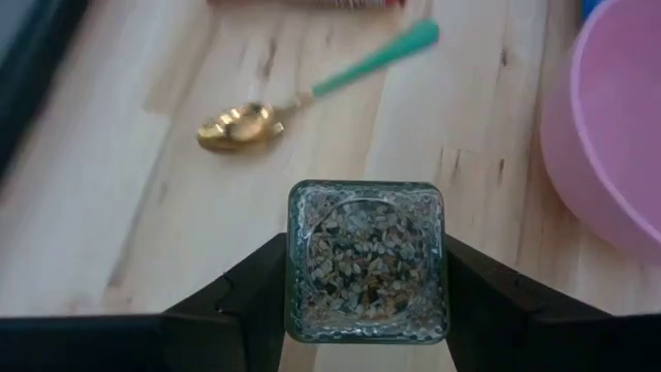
Between the spot at [122, 229] and the spot at [317, 336], the one more in the foreground is the spot at [317, 336].
Between the spot at [399, 303] and the spot at [509, 49], the one more in the foreground is the spot at [399, 303].
Between the spot at [219, 134] and the spot at [490, 282], the one more in the foreground is the spot at [490, 282].
The spot at [590, 21] is at a depth of 0.144 m.
The real-world distance between the spot at [509, 49] and the spot at [590, 21] is approximately 0.082 m.
